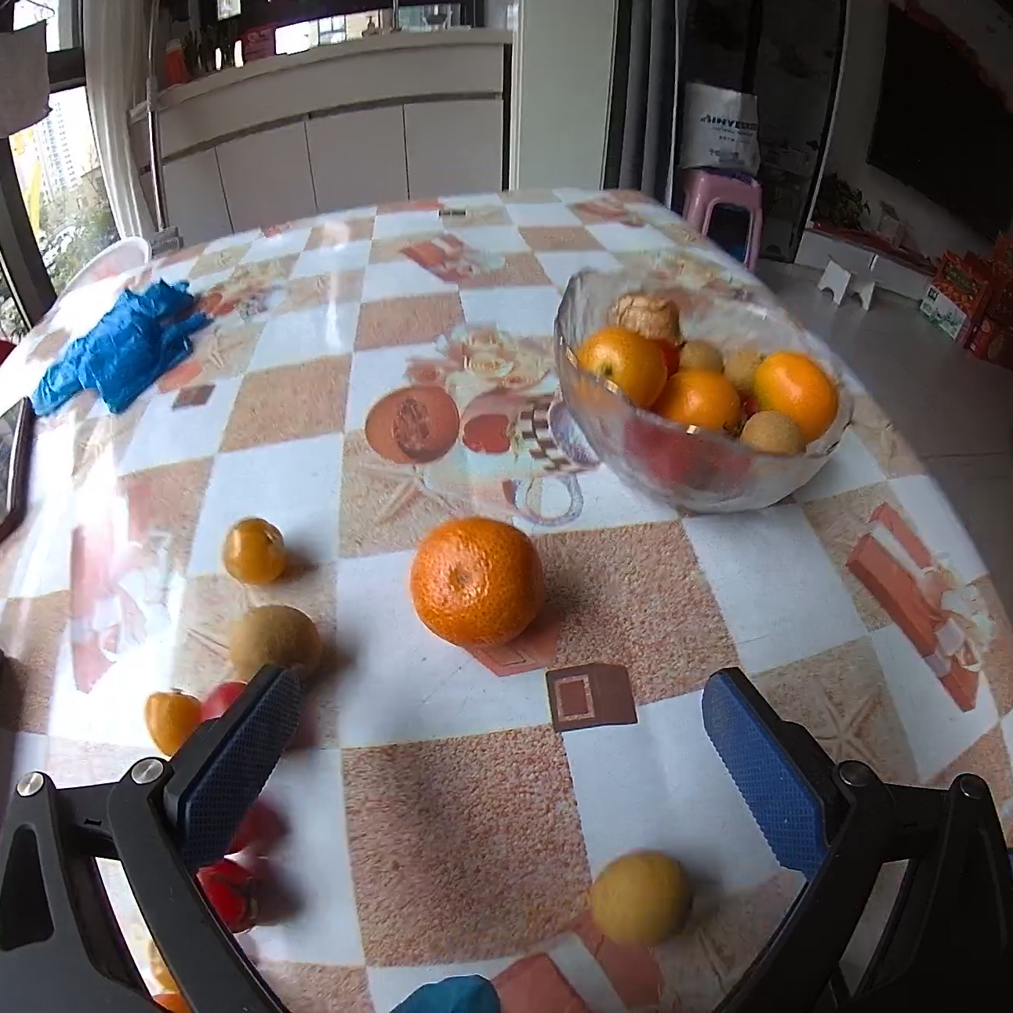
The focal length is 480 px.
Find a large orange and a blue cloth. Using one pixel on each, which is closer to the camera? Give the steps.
Large orange: at (477, 580), depth ≈ 12.6 cm
Blue cloth: at (118, 355), depth ≈ 21.7 cm
Depths: 12.6 < 21.7
Answer: large orange
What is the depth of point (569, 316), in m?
0.18
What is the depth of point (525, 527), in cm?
17.3
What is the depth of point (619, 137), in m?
1.02
